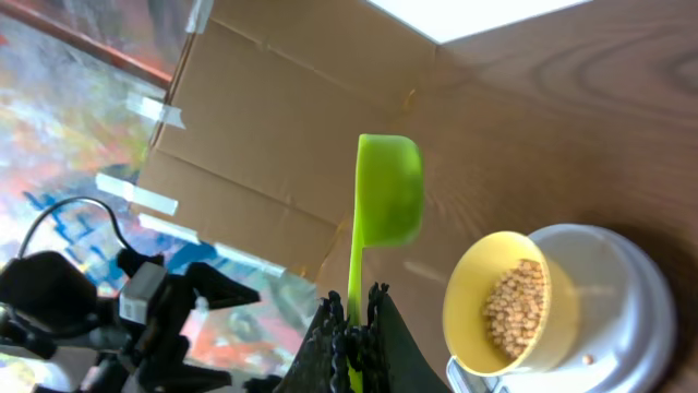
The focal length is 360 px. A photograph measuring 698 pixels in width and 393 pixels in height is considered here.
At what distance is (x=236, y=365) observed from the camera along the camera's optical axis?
3.991 ft

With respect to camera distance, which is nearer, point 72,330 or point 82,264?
point 72,330

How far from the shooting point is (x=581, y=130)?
0.385 meters

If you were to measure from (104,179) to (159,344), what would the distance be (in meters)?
0.835

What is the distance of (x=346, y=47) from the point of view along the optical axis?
958 millimetres

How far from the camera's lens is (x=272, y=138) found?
3.315 ft

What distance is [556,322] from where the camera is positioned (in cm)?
24.4

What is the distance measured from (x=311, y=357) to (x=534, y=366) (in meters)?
0.256

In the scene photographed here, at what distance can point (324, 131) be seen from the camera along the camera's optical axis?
3.350 feet

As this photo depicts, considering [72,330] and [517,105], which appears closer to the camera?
[72,330]

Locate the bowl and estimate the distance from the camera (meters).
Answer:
[504, 300], 0.319 meters

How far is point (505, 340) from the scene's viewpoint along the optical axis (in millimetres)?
304

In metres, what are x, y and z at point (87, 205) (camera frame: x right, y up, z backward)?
(-0.747, -0.032, -1.016)

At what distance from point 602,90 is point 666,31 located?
0.224 feet

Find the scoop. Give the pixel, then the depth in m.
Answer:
[386,202], 0.110 m

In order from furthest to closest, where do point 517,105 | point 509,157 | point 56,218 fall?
point 56,218, point 517,105, point 509,157

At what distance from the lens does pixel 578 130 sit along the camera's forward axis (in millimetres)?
390

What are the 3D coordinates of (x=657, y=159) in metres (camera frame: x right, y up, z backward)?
(0.264, 0.029, -0.297)

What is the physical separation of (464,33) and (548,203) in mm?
565
